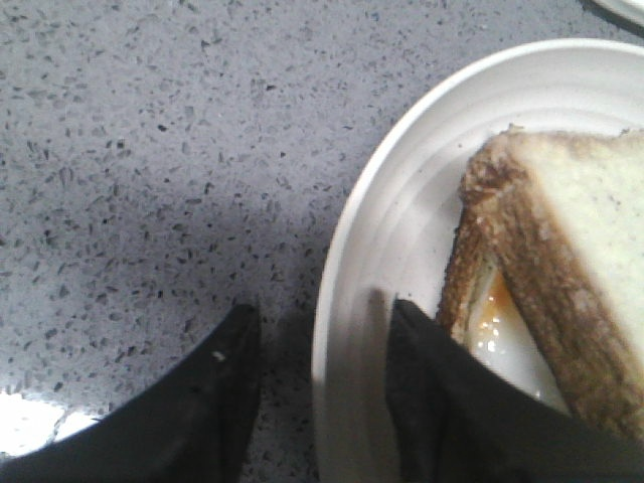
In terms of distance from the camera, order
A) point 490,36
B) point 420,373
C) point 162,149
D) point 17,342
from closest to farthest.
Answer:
point 420,373, point 17,342, point 162,149, point 490,36

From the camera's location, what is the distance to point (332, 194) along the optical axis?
0.146 m

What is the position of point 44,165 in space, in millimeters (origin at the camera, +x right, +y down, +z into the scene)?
(-71, -14, 127)

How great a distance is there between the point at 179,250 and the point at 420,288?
6.8 centimetres

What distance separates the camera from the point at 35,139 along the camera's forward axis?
0.419ft

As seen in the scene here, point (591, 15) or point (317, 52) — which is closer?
point (317, 52)

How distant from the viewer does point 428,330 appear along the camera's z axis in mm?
100

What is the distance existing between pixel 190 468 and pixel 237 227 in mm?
75

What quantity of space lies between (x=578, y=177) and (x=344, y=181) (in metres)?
0.062

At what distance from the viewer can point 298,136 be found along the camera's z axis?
5.81 inches

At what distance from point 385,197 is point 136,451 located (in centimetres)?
9.0

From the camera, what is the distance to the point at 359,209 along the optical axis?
0.387ft

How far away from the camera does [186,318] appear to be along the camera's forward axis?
0.127 metres

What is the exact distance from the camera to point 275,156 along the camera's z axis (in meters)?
0.144

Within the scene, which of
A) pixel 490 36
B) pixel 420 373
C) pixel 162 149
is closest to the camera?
pixel 420 373

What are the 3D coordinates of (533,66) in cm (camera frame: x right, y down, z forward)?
(6.2, -4.5, 14.7)

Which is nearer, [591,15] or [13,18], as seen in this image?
[13,18]

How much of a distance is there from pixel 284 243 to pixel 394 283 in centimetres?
3.3

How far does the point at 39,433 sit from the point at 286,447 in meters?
0.057

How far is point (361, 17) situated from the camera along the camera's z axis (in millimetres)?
164

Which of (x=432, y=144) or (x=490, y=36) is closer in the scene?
(x=432, y=144)

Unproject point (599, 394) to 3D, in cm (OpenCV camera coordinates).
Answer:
(5.4, 3.4, 9.7)

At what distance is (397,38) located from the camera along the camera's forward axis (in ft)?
0.544
